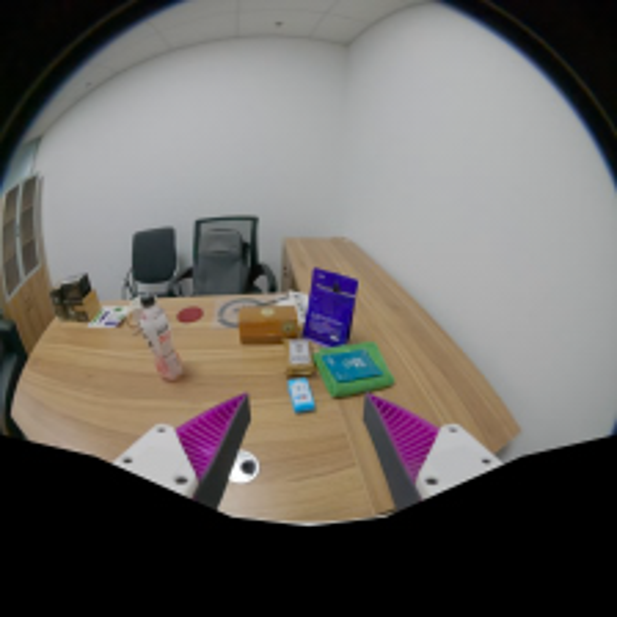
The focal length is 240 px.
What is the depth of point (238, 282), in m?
1.358
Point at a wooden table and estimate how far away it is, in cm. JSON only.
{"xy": [125, 387], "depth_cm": 42.7}
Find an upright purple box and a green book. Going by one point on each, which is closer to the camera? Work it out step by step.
Upright purple box: at (334, 304), depth ≈ 59.8 cm
Green book: at (351, 370), depth ≈ 51.7 cm
Compare the depths: 51.7 < 59.8
Closer: green book
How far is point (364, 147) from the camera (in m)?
1.233
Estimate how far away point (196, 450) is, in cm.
8.5
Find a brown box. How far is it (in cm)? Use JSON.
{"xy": [265, 323], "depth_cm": 59.5}
